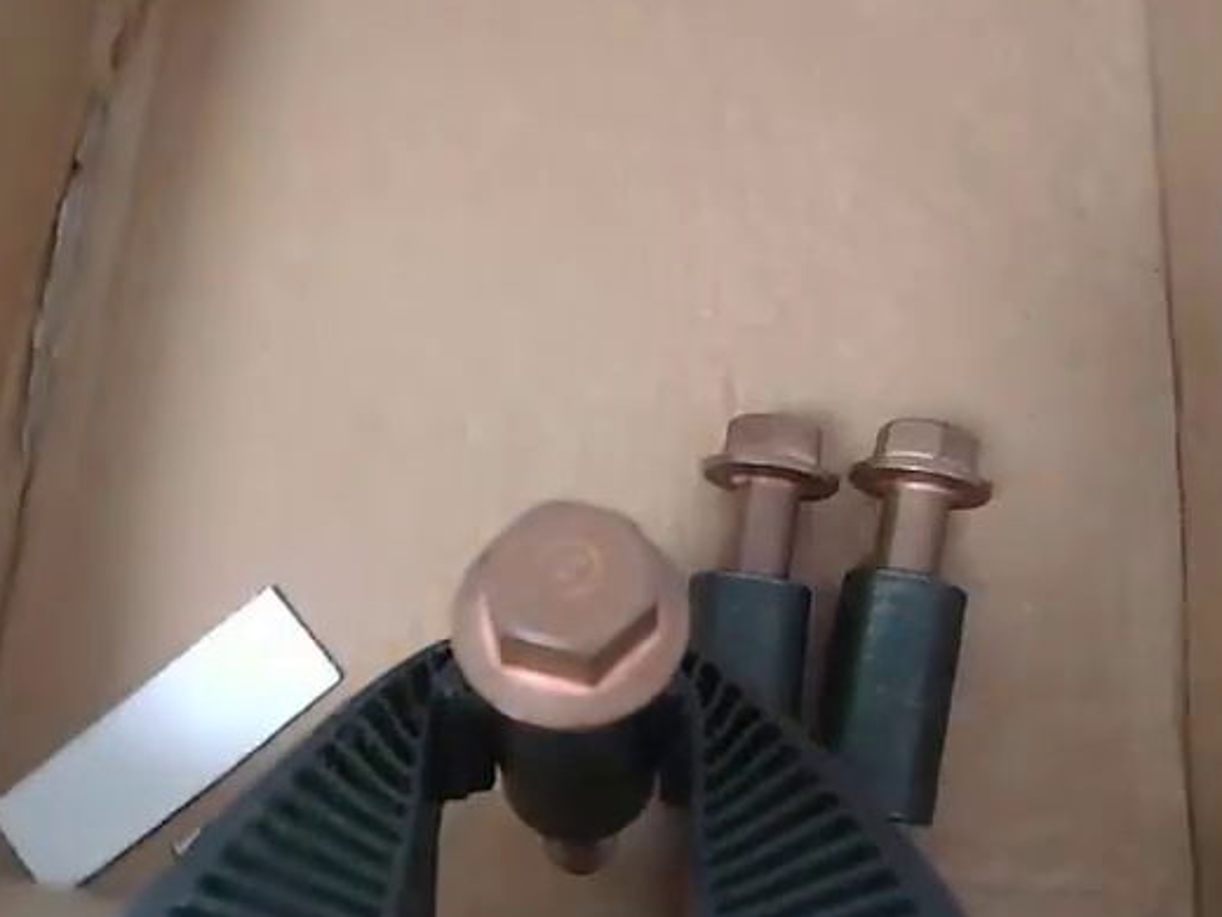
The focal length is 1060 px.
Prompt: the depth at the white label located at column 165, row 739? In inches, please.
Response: 6.2 in

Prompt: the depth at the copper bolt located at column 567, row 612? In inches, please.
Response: 3.8 in

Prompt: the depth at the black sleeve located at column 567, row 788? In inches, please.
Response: 4.6 in

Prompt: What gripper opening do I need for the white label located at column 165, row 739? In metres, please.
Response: 0.019 m

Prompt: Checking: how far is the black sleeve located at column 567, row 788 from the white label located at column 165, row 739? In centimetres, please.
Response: 7.5 cm

